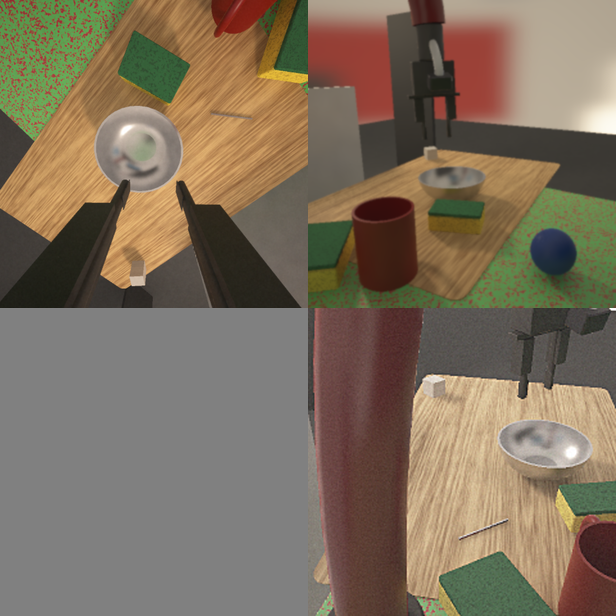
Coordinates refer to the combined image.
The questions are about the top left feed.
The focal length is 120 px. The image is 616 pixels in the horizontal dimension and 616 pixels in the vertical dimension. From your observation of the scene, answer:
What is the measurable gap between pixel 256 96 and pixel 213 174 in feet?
0.498

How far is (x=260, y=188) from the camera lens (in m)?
0.240

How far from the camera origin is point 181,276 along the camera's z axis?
49.05 inches

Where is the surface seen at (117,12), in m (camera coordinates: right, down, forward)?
(-0.053, -0.210, 0.174)

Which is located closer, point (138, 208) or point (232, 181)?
point (232, 181)

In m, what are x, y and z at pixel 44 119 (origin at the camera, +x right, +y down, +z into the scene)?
(-0.202, -0.064, 0.222)

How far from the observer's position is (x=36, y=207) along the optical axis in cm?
27.5

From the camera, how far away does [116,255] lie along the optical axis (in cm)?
30.5

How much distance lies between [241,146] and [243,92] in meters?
0.091

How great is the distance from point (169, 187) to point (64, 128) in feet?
0.764

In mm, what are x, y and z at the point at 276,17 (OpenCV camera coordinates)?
(172, -192, 164)

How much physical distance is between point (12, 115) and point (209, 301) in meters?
0.707

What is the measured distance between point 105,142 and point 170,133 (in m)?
0.109

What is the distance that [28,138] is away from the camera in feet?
2.991

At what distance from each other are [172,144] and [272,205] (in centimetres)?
54.7

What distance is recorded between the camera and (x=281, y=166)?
0.225m

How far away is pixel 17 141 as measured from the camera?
3.029 ft

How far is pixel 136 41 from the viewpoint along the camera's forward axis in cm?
15.4

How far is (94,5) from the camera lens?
0.570ft
